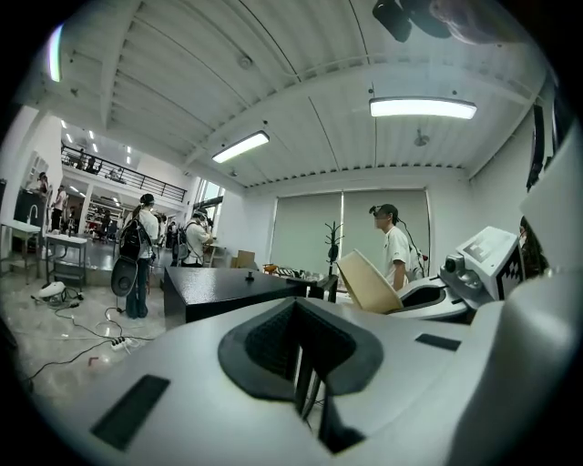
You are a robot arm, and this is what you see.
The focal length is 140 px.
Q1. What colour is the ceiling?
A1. The ceiling is white.

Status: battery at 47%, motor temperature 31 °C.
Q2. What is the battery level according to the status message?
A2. The battery level is 47%.

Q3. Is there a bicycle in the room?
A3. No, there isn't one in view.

Q4. From where this photo was taken, how far away is the spot at 192,243?
A4. About 156 centimetres.

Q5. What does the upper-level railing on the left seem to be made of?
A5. The railing seems to be made of metal.

